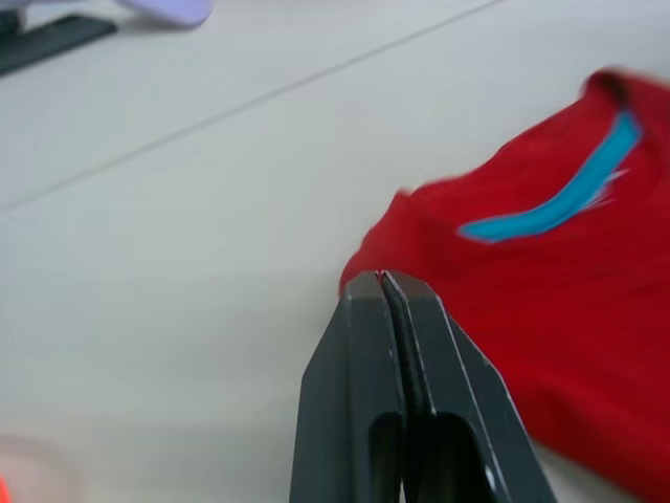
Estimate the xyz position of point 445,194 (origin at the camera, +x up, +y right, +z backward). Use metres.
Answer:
(0.022, 0.045, -0.162)

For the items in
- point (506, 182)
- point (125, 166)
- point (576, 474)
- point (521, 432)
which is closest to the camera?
point (521, 432)

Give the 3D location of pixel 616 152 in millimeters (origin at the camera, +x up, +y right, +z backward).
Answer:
(42, 122, -174)

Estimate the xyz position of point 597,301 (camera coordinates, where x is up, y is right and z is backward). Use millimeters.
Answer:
(-16, 85, -130)

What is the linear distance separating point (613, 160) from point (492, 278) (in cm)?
8.9

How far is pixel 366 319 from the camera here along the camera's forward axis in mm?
70

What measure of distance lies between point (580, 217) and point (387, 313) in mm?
118

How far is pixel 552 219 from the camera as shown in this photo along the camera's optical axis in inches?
5.95

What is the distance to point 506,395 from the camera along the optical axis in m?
0.060

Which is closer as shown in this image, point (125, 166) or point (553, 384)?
point (553, 384)

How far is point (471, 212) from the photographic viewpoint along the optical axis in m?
0.153

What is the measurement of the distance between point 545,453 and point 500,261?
0.059 meters

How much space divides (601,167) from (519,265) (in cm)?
7.1

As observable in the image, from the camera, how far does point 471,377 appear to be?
0.201 ft

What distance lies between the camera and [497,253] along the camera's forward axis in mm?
139

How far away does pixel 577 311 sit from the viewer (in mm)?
127

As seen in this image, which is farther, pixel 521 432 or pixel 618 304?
pixel 618 304

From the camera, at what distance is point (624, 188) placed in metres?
0.160

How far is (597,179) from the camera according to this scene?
0.164m

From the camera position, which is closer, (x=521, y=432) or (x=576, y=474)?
(x=521, y=432)

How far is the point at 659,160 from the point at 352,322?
17.4cm

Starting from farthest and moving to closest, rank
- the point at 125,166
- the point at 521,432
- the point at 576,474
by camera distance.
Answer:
the point at 125,166 → the point at 576,474 → the point at 521,432
